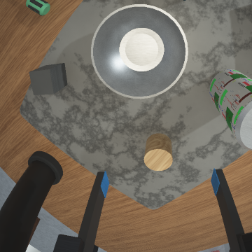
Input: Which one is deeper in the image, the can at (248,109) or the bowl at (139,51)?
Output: The bowl
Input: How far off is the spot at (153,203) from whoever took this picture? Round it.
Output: 16 inches
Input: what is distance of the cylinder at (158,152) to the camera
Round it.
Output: 11 inches
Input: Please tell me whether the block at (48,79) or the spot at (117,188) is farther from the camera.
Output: The spot at (117,188)
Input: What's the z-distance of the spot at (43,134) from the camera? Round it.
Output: 14 inches
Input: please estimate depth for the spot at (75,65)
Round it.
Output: 11 inches
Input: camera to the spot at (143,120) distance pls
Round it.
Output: 12 inches
